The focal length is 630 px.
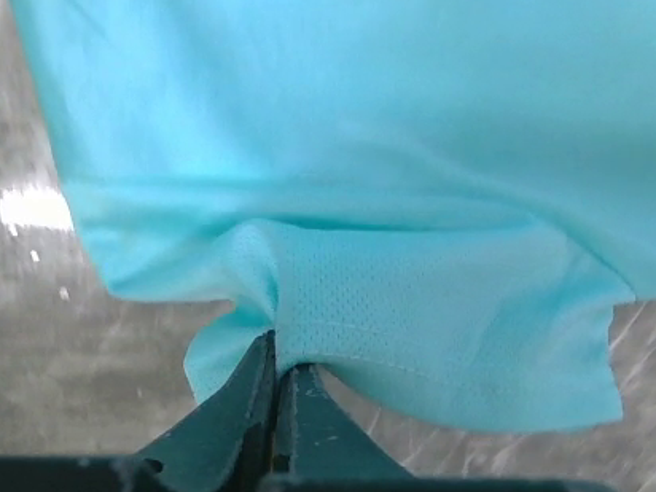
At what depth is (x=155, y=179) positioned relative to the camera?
0.635ft

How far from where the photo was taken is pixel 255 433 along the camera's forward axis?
0.289ft

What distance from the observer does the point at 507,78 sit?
7.77 inches

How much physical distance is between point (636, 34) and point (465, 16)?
53mm

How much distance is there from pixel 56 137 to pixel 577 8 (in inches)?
6.43

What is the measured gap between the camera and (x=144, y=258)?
20.0cm

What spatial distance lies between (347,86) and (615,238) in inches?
4.00

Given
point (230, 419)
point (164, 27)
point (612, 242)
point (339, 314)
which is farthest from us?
point (612, 242)

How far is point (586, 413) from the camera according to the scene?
0.22 m

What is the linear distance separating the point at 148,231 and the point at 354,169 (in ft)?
0.22

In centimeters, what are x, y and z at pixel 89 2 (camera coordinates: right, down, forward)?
(-6.9, -7.0, 18.0)

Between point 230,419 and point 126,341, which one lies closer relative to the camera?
point 230,419

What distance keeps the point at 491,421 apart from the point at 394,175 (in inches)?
3.47

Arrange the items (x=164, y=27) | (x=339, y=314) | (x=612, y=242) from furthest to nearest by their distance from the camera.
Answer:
(x=612, y=242) > (x=164, y=27) > (x=339, y=314)

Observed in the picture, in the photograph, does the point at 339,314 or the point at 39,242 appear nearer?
the point at 339,314

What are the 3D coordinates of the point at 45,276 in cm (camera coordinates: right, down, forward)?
(-9.5, 1.0, 20.5)

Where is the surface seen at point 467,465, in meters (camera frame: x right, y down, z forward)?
(0.054, 0.086, 0.240)

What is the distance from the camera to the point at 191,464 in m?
0.07

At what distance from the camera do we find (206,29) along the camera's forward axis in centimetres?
18.6

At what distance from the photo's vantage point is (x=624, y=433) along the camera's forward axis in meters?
0.24

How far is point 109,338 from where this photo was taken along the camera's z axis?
21.3cm

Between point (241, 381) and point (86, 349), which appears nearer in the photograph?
point (241, 381)

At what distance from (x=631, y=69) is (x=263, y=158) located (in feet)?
0.39
